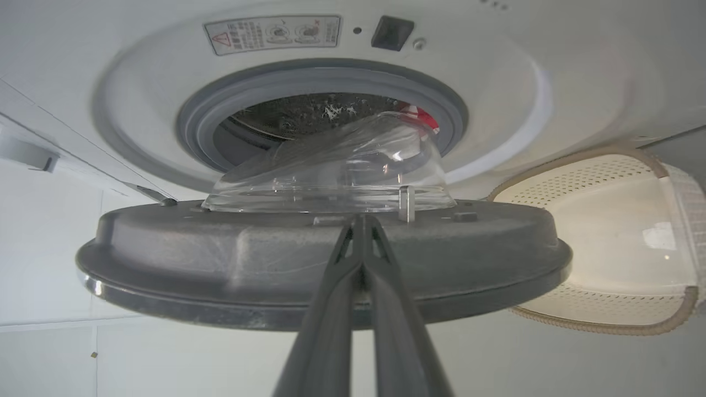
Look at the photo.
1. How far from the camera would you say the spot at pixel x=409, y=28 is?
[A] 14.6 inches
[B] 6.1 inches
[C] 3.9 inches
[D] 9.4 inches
[B] 6.1 inches
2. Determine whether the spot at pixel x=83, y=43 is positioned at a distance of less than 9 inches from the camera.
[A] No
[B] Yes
[B] Yes
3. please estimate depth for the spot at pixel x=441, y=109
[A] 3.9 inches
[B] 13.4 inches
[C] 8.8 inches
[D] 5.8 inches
[C] 8.8 inches
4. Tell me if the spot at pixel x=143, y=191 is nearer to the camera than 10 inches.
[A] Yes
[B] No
[B] No
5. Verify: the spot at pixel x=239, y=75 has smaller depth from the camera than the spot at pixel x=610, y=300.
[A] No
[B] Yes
[B] Yes
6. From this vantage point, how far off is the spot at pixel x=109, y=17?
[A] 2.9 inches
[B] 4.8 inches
[B] 4.8 inches
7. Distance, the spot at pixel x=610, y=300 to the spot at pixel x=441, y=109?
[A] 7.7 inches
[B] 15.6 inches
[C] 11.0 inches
[B] 15.6 inches
